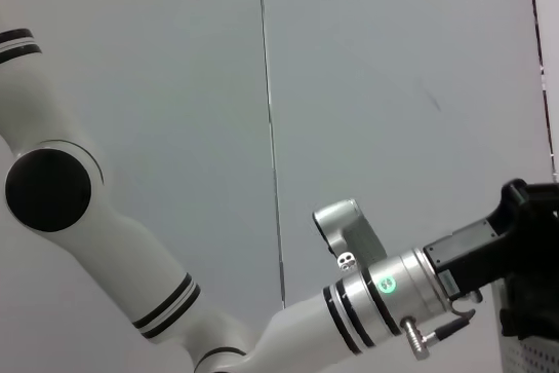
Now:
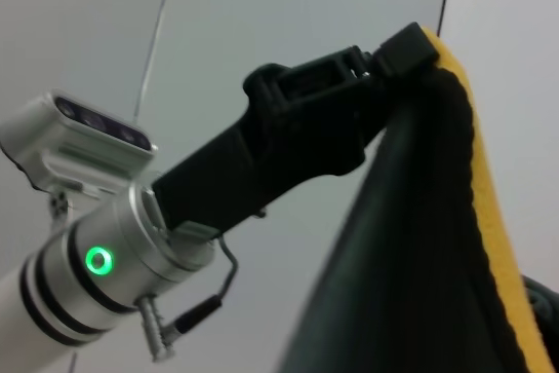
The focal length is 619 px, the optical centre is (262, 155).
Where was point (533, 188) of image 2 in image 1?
out of view
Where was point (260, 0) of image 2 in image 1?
[354, 7]
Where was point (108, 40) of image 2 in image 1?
[236, 89]
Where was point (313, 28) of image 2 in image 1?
[410, 13]
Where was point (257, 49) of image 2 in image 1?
[365, 51]
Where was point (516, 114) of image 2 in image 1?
out of view
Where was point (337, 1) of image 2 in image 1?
out of view
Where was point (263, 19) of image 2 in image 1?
[362, 22]
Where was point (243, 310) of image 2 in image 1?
hidden
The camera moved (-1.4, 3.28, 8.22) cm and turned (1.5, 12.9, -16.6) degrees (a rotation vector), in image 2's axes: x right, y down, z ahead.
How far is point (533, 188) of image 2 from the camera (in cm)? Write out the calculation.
In image 1: out of view, so can't triangulate
Depth by eye ~ 71.0 cm
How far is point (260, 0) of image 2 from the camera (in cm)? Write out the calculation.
In image 1: (354, 7)
Lens distortion: small
With the camera's turn undone = (354, 7) rotated by (-1.5, -12.9, 16.6) degrees = (251, 38)
Disparity in y = 38 - 0 = 38 px
Pixels from centre = 38 - 155 = -117 px
Depth = (focal length * move down - pixels from centre * move ahead) / disparity = (619 * 3.28 - (-117) * 8.22) / 38 = (2030.32 - (-961.74)) / 38 = 2992.06 / 38 = 78.7 cm
